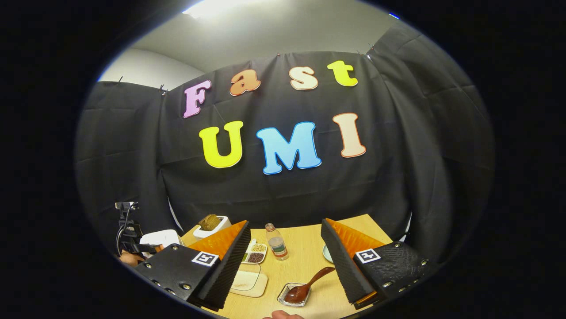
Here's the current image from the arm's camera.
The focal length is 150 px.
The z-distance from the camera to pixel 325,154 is 80.7 cm.
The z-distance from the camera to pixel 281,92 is 82.7 cm.
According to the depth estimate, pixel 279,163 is 82.1 cm from the camera.
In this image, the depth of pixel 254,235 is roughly 68.5 cm.
